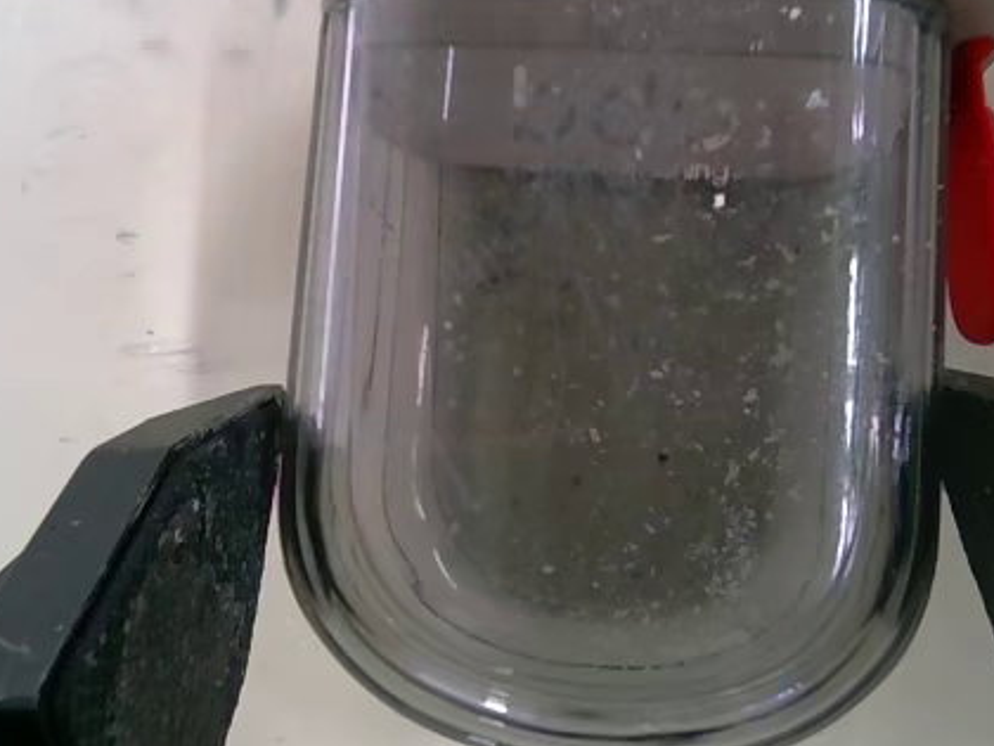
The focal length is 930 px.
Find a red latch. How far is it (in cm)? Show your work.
Location: (973, 223)
Endpoints: (983, 39), (983, 344)
Apparent size = 344 - 39 = 305 px
True size ≈ 3.1 cm
Depth = focal length · true size / apparent size = 930 · 3.1 / 305 = 9.5 cm
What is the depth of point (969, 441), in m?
0.092
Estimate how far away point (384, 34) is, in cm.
9.2
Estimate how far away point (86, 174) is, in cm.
13.4
